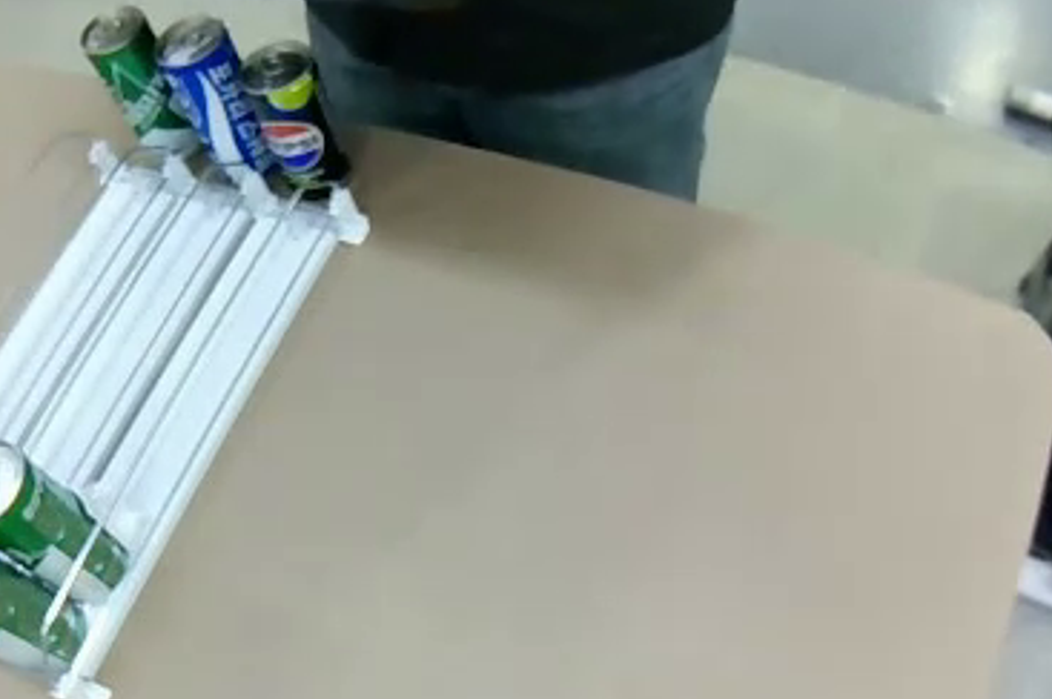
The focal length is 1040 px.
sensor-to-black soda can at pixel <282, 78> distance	24.9 inches
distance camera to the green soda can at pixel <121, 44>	26.5 inches
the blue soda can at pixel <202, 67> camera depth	25.6 inches
